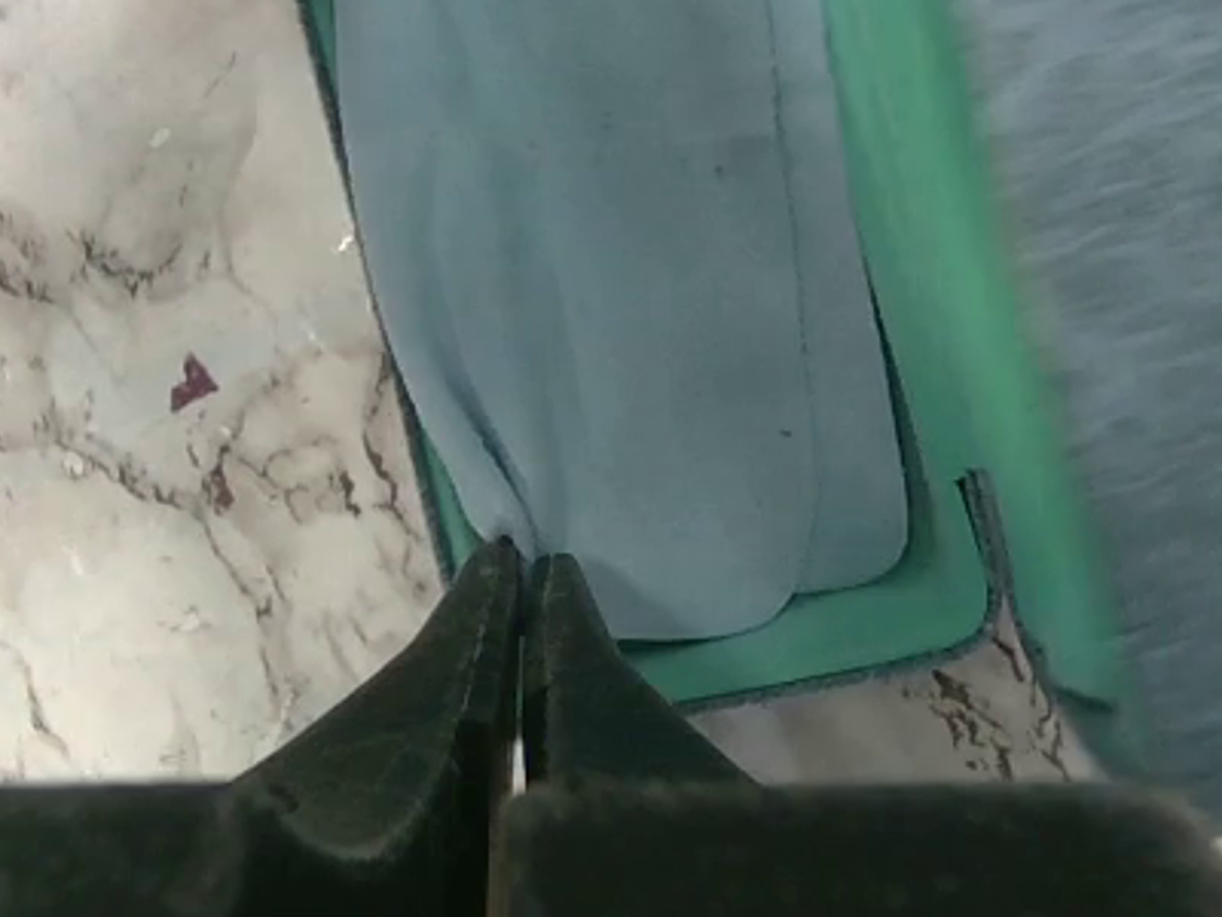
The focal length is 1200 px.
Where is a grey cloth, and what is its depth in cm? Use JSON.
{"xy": [585, 81], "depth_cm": 15.3}
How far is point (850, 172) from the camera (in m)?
0.15
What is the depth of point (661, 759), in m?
0.08
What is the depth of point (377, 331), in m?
0.18
